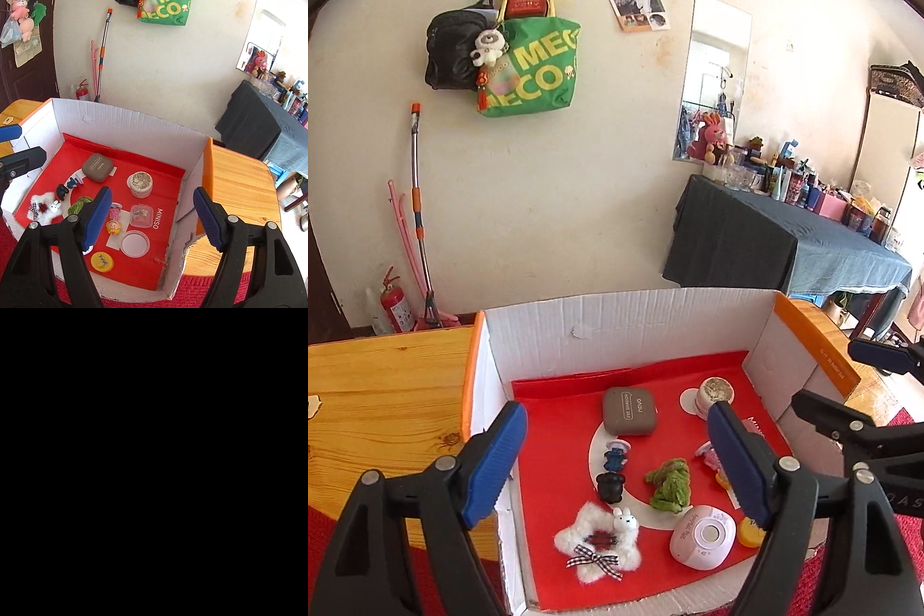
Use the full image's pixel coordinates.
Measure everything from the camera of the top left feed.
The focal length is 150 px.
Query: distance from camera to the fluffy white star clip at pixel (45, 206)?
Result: 6.6 in
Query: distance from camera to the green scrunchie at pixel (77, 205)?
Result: 6.7 in
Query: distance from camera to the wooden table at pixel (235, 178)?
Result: 11.5 in
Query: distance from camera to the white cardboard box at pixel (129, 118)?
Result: 8.2 in
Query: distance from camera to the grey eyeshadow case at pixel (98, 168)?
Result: 9.0 in
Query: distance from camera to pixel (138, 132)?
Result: 8.7 in
